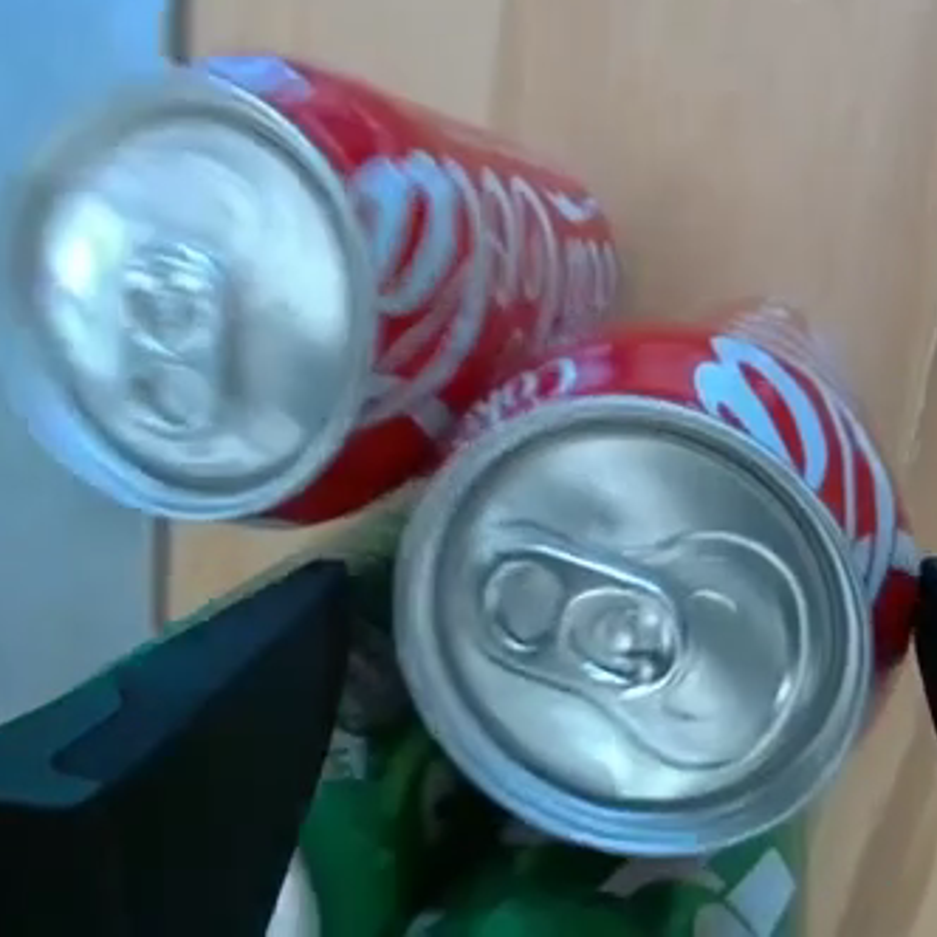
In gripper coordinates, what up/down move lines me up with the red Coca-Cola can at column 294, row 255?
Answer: 3.9 cm up
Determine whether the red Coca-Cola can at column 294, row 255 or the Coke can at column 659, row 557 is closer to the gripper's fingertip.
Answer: Coke can
